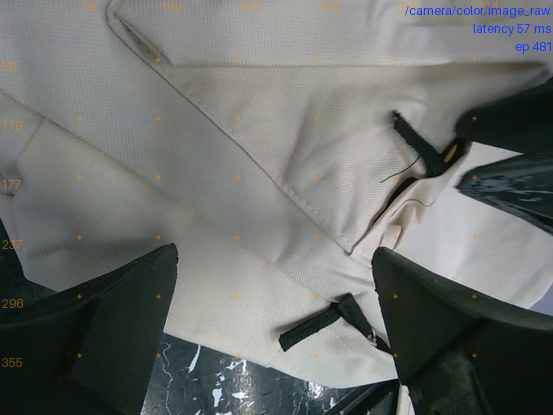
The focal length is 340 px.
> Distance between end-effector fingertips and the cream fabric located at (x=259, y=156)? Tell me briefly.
It's 4.4 cm.
